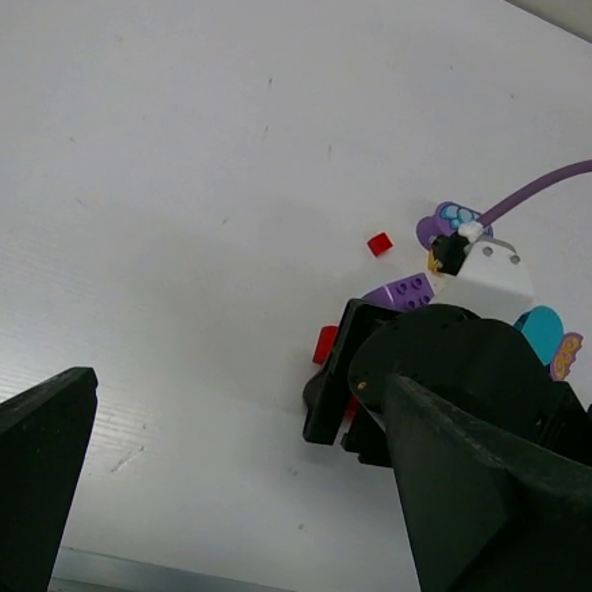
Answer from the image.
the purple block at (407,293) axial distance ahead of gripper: 9 inches.
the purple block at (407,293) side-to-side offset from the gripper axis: Right by 5 inches.
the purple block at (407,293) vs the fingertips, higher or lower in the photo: Higher.
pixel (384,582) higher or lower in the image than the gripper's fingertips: Lower.
